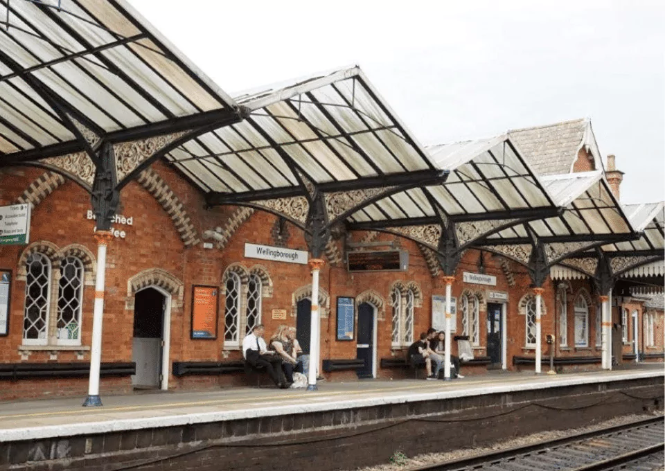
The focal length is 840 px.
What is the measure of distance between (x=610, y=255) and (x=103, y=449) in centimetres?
2073

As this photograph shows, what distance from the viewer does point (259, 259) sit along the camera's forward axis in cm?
1820

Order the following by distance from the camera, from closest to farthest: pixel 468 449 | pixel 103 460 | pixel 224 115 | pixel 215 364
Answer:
1. pixel 103 460
2. pixel 224 115
3. pixel 468 449
4. pixel 215 364

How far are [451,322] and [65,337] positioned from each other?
12.2 metres

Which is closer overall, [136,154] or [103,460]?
[103,460]

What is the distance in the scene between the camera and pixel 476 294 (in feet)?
82.9

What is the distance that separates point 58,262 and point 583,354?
20614 millimetres

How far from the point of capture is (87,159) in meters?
12.8

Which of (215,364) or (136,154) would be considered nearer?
(136,154)

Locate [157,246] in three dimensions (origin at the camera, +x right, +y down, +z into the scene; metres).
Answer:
(-3.38, 0.22, 16.14)

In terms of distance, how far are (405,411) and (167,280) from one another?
19.6 feet

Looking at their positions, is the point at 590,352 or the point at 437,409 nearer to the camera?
the point at 437,409

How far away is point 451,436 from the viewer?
44.3 feet

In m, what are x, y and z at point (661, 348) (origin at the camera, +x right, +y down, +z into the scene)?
(15.56, 5.35, 39.50)

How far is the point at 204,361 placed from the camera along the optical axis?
16.8 meters

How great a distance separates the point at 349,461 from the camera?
11.5 m

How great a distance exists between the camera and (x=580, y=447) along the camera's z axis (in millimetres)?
14547

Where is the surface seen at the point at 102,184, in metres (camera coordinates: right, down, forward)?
(-3.42, -0.76, 12.43)

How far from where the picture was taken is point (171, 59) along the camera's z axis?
35.3ft

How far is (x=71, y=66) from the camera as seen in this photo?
11406 millimetres

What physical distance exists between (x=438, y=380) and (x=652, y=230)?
8534 mm

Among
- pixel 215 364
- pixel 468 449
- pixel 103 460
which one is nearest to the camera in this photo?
pixel 103 460

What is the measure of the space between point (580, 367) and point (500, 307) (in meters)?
4.34
